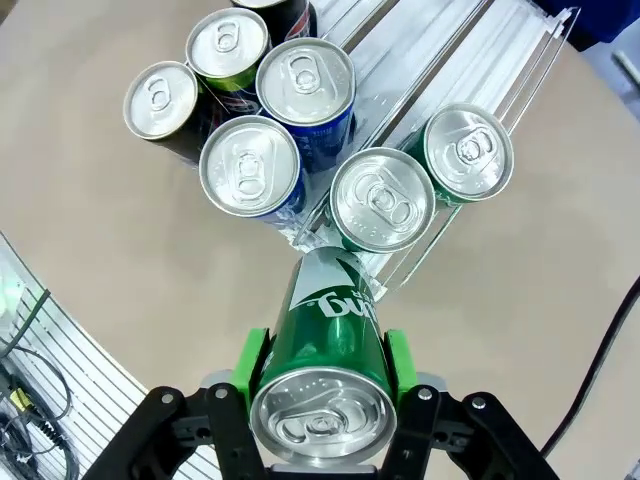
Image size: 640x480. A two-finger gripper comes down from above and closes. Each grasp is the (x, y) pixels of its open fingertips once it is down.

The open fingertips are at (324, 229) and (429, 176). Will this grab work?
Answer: No

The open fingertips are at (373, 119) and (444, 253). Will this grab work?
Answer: Yes

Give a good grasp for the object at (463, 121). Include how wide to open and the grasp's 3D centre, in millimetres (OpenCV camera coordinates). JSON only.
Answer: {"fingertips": [[389, 130], [445, 230]], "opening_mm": 65, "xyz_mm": [56, -40, 195]}

